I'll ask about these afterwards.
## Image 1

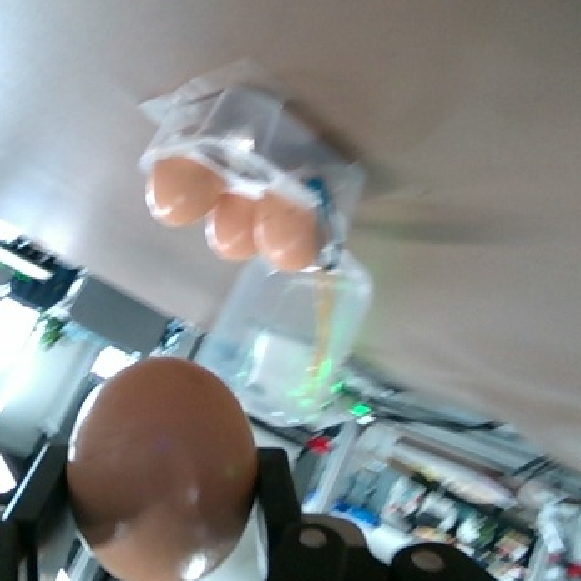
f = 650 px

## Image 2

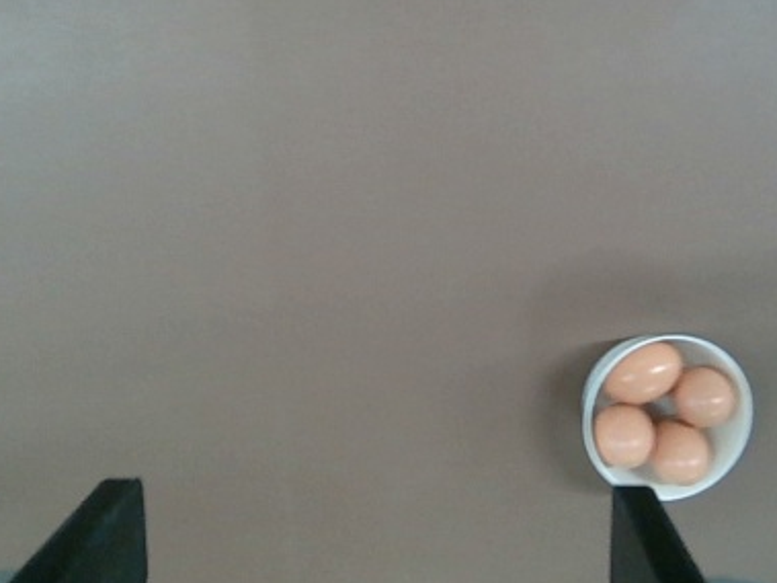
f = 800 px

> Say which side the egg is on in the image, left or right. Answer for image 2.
right
